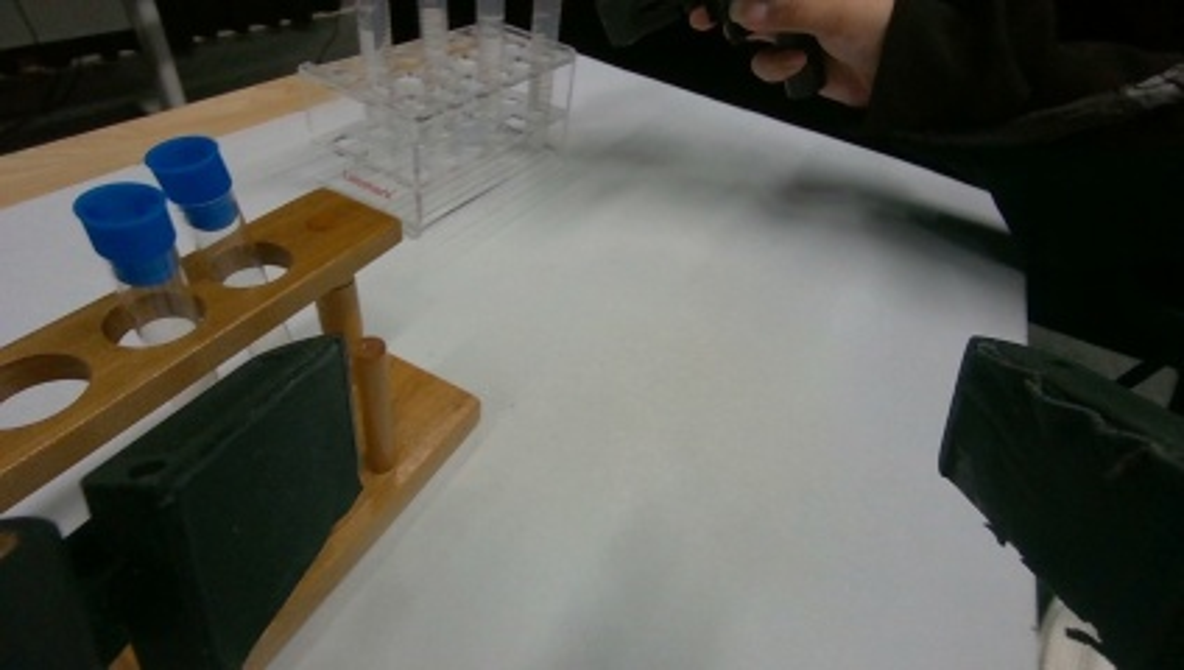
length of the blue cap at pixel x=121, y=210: 2.2cm.
